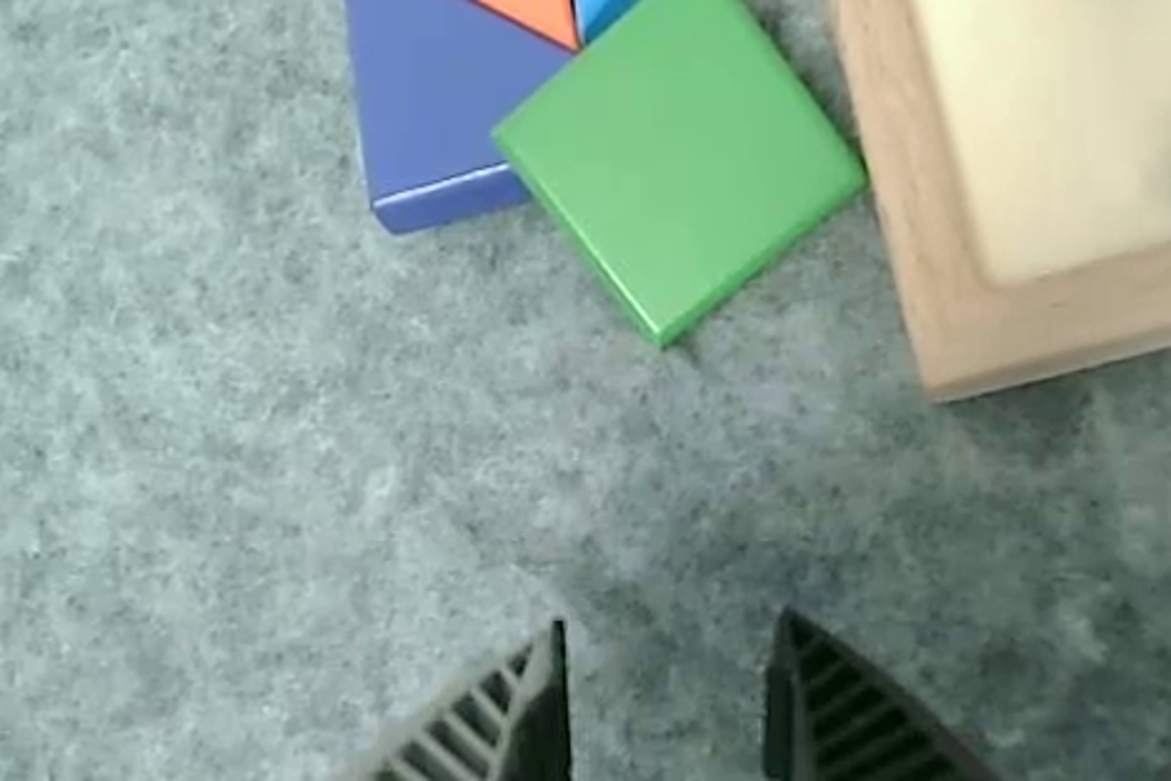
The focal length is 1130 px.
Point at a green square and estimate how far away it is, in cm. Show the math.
Pixel: (676, 146)
Opposite edges: (596, 44), (769, 259)
Size in the image = sqrt((769 - 596)**2 + (259 - 44)**2) = 276 px
Real size ~ 3.5 cm
Distance from the camera = focal length * real size / size in the image = 1130 * 3.5 / 276 = 14.3 cm
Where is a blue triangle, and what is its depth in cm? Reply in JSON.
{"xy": [444, 68], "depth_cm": 16.0}
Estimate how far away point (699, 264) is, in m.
0.143
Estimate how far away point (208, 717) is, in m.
0.163
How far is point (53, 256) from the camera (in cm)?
17.9
